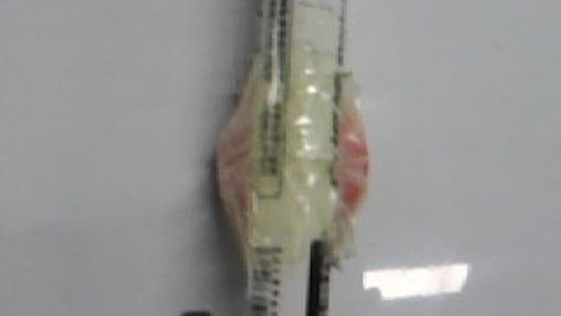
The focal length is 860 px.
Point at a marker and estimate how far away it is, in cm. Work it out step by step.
Location: (297, 78)
Edge pixels: (247, 187), (340, 189)
Size in pixels = √((340 − 247)² + (189 − 187)²) = 93 px
Physical size ≈ 1.7 cm
Distance from the camera = focal length × physical size / size in pixels = 860 × 1.7 / 93 = 15.7 cm
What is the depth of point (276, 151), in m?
0.157
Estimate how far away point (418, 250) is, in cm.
19.6
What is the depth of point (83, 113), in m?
0.177
